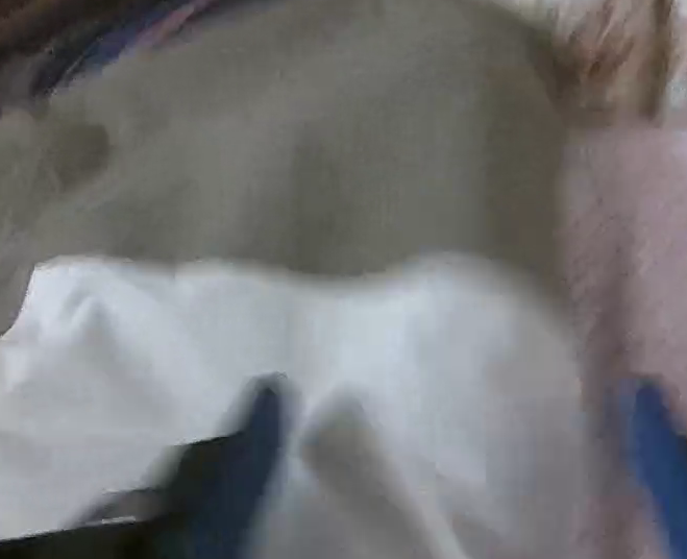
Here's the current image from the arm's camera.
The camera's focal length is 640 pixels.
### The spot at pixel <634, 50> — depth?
About 310mm.

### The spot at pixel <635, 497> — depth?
About 163mm.

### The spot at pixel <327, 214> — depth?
About 158mm.

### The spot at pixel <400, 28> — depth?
About 227mm.

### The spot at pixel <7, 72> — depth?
About 1296mm.

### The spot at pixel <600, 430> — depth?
About 184mm.

